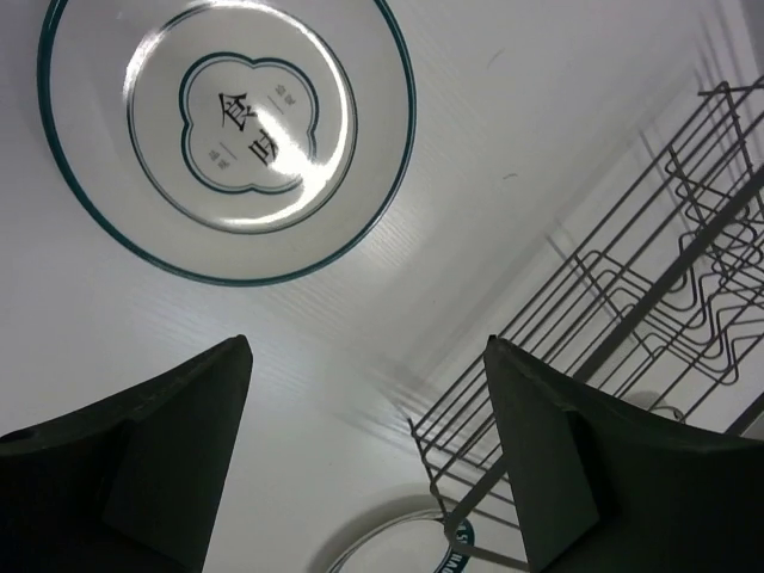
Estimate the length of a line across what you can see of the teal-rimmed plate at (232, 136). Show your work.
Real size ≈ 18.1 cm
Edge pixels: (49, 142), (412, 142)
Apparent size = 412 − 49 = 363 px
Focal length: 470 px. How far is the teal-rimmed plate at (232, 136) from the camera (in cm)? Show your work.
Depth = focal length × real size / apparent size = 470 × 18.1 / 363 = 23.4 cm
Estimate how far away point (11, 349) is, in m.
0.246
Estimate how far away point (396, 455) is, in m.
0.411
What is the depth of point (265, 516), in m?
0.378
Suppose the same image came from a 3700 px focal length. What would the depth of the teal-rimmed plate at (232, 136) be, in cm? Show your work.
Depth = focal length × real size / apparent size = 3700 × 18.1 / 363 = 184.5 cm
